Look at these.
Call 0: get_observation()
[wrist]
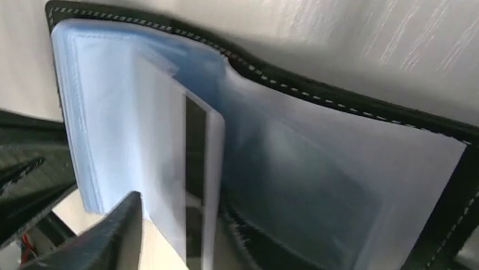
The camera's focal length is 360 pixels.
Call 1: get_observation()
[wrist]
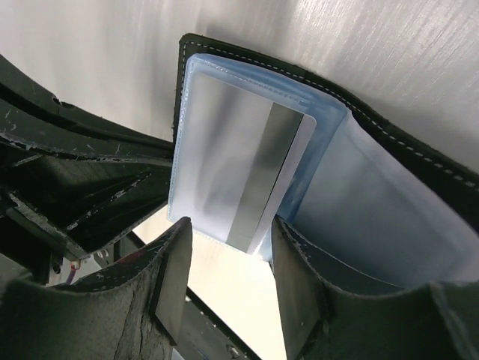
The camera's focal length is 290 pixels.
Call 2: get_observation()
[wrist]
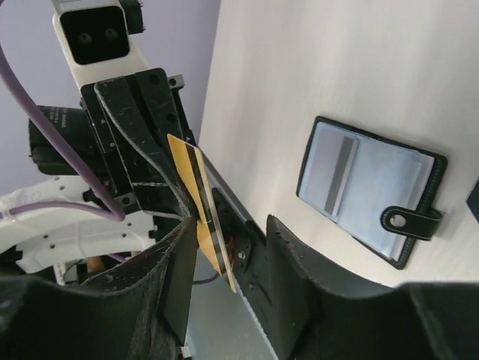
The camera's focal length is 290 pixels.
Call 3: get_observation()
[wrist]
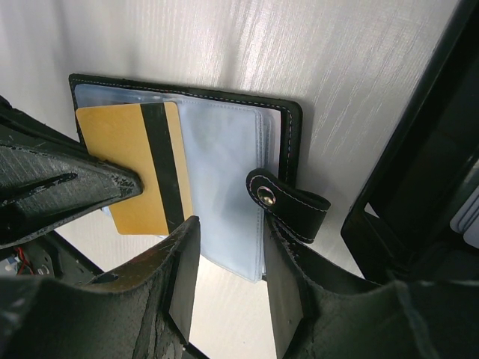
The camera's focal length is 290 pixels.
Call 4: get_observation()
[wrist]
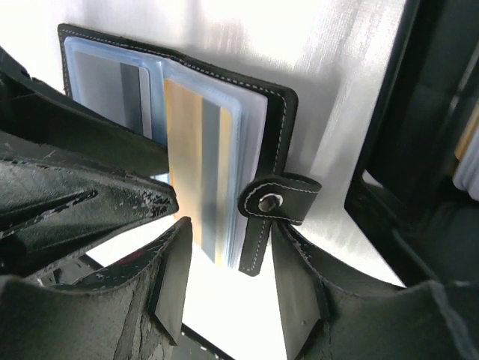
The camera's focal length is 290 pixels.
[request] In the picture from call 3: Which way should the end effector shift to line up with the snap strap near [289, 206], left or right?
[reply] Pretty sure it's right.
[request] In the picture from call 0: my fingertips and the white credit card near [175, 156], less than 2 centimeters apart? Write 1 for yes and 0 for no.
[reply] 0
